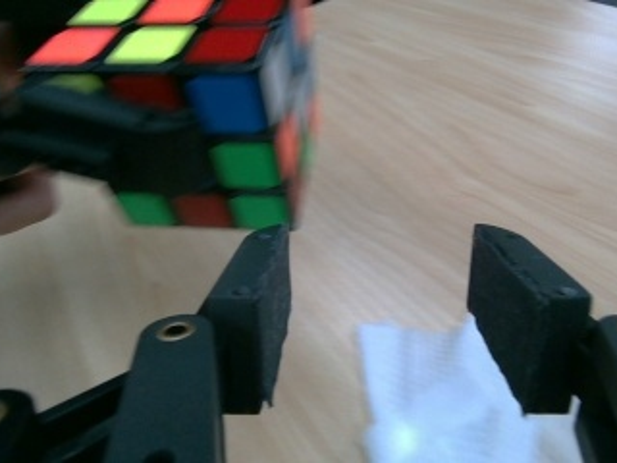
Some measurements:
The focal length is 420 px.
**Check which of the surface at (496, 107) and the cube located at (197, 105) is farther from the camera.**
surface at (496, 107)

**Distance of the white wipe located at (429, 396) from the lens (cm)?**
17.6

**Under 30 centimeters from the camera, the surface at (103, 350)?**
Yes

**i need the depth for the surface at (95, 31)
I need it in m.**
0.104

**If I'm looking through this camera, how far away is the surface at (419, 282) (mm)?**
215

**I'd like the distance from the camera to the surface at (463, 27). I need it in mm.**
395

